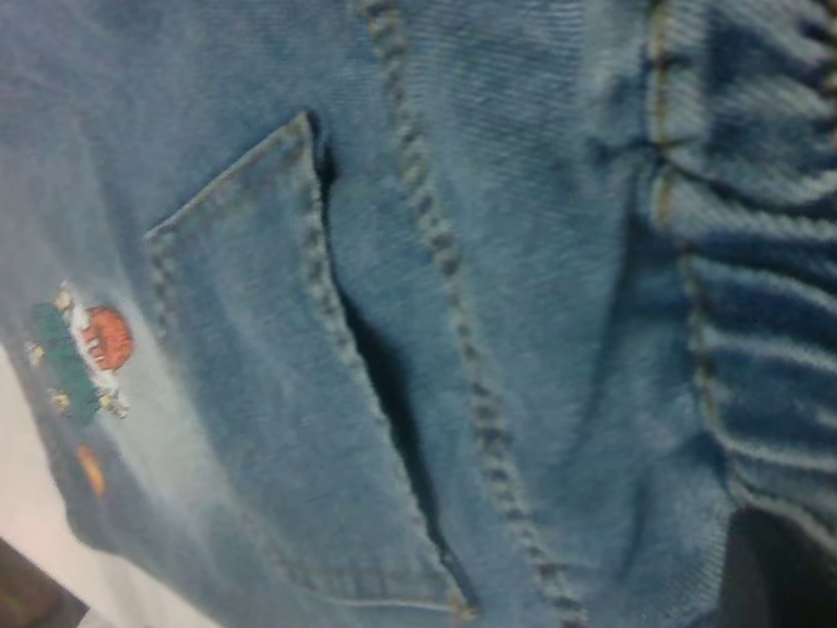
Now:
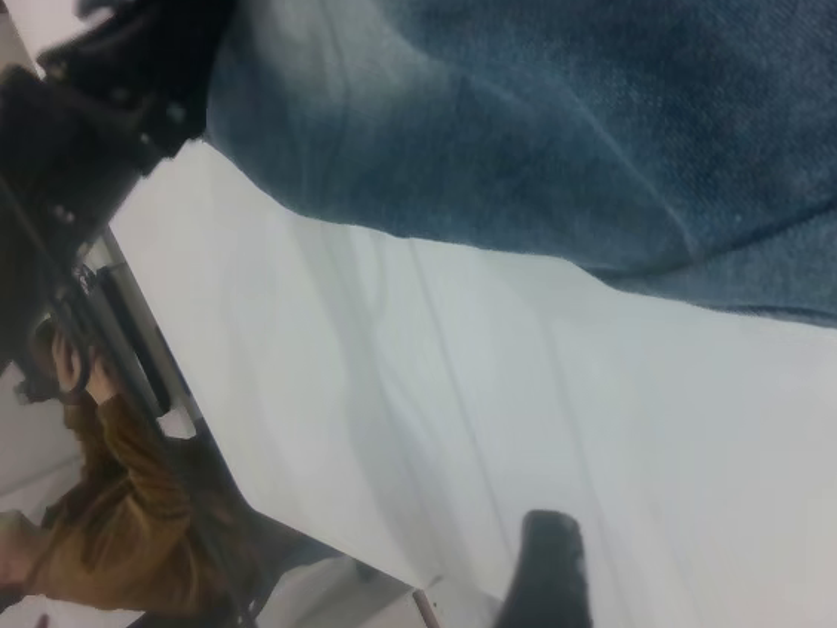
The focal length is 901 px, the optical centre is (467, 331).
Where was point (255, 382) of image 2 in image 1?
out of view
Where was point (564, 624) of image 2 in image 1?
on the gripper
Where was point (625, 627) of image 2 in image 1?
out of view
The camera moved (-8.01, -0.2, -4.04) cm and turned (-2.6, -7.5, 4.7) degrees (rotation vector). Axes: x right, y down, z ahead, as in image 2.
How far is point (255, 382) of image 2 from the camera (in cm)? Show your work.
In image 1: out of view, so can't triangulate
Estimated depth ≈ 70.8 cm
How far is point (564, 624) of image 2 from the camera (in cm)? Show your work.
In image 1: it moves with the camera, so can't triangulate
Estimated depth ≈ 9.4 cm
